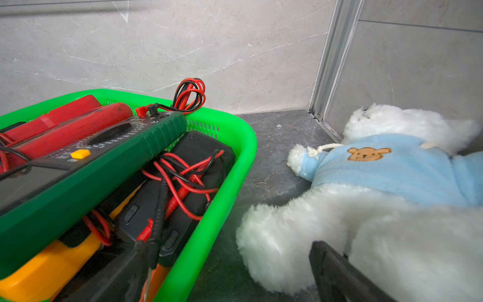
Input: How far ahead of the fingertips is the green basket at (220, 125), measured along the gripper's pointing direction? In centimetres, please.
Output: Roughly 16.6 cm
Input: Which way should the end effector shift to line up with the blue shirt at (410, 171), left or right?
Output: Right
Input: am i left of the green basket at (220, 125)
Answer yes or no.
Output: No
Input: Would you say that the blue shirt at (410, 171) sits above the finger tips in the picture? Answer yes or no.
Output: Yes
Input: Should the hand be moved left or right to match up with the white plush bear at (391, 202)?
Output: Right
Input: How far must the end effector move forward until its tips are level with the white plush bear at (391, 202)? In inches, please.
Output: Roughly 2.1 in
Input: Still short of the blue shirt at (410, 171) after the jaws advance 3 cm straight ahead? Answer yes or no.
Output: Yes
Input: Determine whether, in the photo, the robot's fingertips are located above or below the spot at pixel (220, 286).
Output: Above
